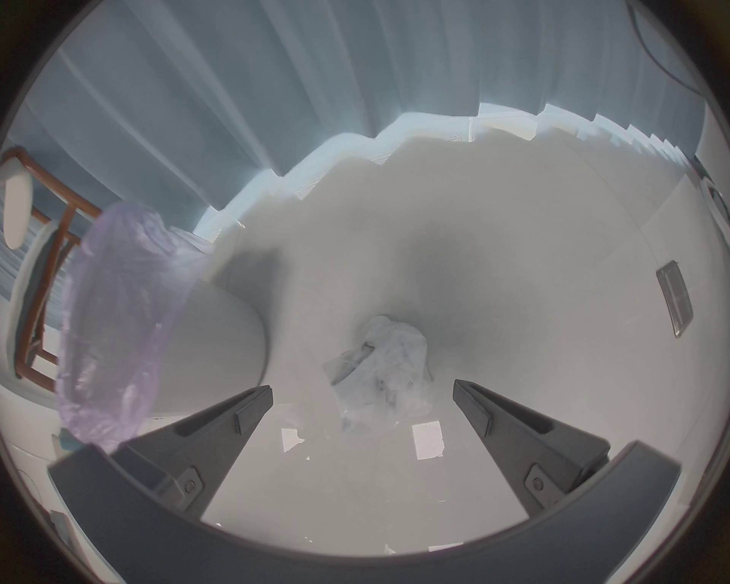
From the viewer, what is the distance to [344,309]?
23.7 cm

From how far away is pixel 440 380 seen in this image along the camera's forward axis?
174mm

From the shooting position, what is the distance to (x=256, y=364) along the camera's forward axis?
0.231 m

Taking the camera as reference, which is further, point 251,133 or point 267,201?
point 267,201

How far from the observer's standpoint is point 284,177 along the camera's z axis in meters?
0.376

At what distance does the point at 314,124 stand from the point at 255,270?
325 mm

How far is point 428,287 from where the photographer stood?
0.224 meters

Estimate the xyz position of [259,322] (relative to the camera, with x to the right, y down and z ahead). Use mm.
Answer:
(-154, 44, 266)

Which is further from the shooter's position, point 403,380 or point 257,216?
point 257,216

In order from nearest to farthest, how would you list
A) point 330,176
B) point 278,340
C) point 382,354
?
point 382,354 → point 278,340 → point 330,176

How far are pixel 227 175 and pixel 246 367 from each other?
1.421 ft

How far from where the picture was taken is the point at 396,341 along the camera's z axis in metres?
0.171

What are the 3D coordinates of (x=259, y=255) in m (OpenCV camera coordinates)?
(-0.185, -0.063, 0.318)

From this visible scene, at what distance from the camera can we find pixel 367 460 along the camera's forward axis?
6.36 inches

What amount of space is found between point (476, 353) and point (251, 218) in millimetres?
457

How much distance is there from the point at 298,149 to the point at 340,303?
34.7 cm

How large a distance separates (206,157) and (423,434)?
60.4 cm

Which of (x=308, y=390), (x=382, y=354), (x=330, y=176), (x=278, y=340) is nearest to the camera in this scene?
(x=382, y=354)

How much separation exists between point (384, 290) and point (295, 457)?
0.230 m

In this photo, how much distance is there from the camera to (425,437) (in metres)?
0.157

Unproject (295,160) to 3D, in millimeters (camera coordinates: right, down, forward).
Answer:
(-148, -279, 359)

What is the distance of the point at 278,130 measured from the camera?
29.0 cm

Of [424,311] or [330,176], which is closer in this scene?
[424,311]
